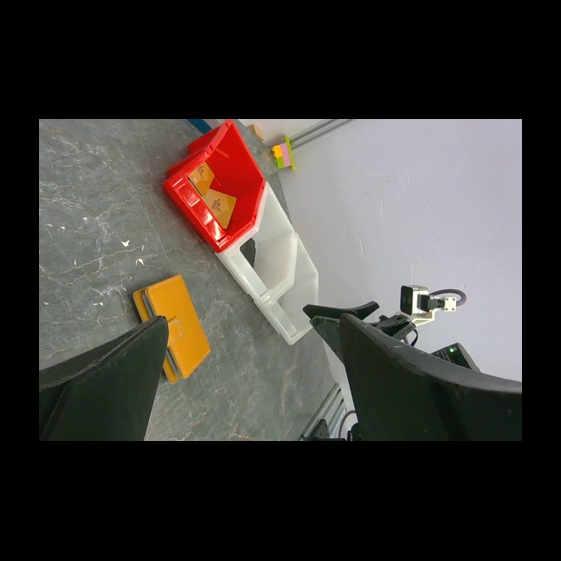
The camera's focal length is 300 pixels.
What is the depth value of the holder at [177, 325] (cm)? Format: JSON {"answer_cm": 32.0}
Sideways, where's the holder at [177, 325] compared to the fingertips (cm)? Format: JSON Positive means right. {"right_cm": -8.3}
